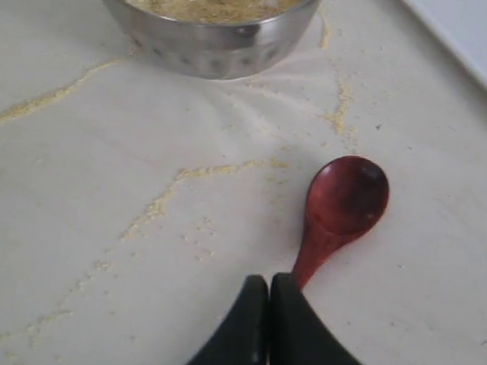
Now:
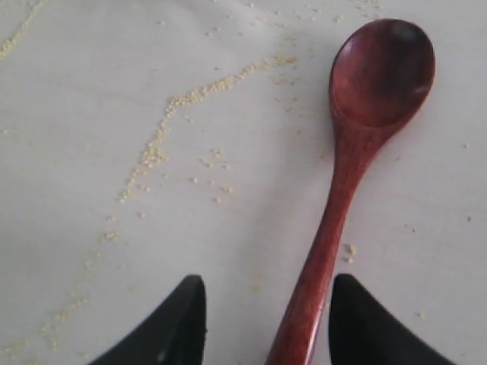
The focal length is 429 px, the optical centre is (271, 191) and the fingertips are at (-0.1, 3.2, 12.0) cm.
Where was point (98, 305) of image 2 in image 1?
[80, 320]
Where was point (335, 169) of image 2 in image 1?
[298, 258]
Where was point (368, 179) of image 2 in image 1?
[321, 273]
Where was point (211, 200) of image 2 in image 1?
[194, 258]
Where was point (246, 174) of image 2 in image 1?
[228, 244]
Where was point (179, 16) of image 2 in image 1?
[204, 109]
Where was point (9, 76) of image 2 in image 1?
[54, 117]
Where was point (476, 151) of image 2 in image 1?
[408, 273]
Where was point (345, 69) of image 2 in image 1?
[321, 184]
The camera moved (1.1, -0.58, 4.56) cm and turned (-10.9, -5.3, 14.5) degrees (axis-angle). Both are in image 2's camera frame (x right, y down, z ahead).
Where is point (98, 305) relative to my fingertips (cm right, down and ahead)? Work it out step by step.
In image 1: (80, 320)
Lens distortion: small
With the camera's turn undone = (80, 320) rotated by (10.9, 5.3, -14.5) degrees = (158, 268)
Shift in x = 158 − 98 = 60 px
Pixels from centre = 158 − 271 = -113 px
Depth = (focal length × move right − pixels from centre × move ahead) ÷ shift = (429 × 1.1 − (-113) × 4.56) ÷ 60 = (471.9 − (-515.28)) ÷ 60 = 987.18 ÷ 60 = 16.5 cm
Right of the camera = (x − centre x) × depth ÷ focal length = (98 − 271) × 16.5 ÷ 429 = -6.7 cm
Down from the camera = (y − centre y) × depth ÷ focal length = (305 − 191) × 16.5 ÷ 429 = 4.4 cm
From the fingertips = (right, down, depth) − fingertips = (-6.7, 4.4, 16.5) − (-0.1, 3.2, 12.0) = (-6.6, 1.2, 4.5) cm
Between the fingers? no
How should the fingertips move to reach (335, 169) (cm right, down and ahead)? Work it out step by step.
In image 1: (298, 258)
Lens distortion: small
With the camera's turn undone = (298, 258) rotated by (10.9, 5.3, -14.5) degrees = (343, 163)
Shift in x = 343 − 335 = 8 px, too small to triangulate
Estimated depth ≈ 17.3 cm
Right of the camera = (x − centre x) × depth ÷ focal length = (335 − 271) × 17.3 ÷ 429 = 2.6 cm
Down from the camera = (y − centre y) × depth ÷ focal length = (169 − 191) × 17.3 ÷ 429 = -0.9 cm
From the fingertips = (right, down, depth) − fingertips = (2.6, -0.9, 17.3) − (-0.1, 3.2, 12.0) = (2.7, -4.1, 5.3) cm
Between the fingers? no
